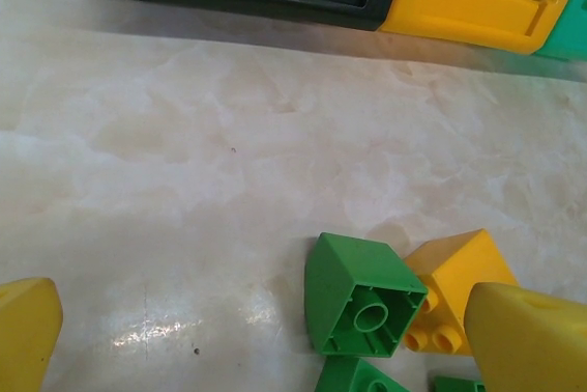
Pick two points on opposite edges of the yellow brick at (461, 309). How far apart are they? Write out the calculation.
Actual size ≈ 4.6 cm
Endpoints: (461, 234), (461, 354)
Apparent size = 354 − 234 = 120 px
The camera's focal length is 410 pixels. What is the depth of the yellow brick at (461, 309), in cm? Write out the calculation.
Depth = focal length × actual size ÷ apparent size = 410 × 4.6 ÷ 120 = 15.7 cm
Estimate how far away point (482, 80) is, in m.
0.256
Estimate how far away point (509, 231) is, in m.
0.216
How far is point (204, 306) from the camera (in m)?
0.138
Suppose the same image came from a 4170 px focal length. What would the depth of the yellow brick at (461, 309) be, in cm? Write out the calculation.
Depth = focal length × actual size ÷ apparent size = 4170 × 4.6 ÷ 120 = 159.8 cm
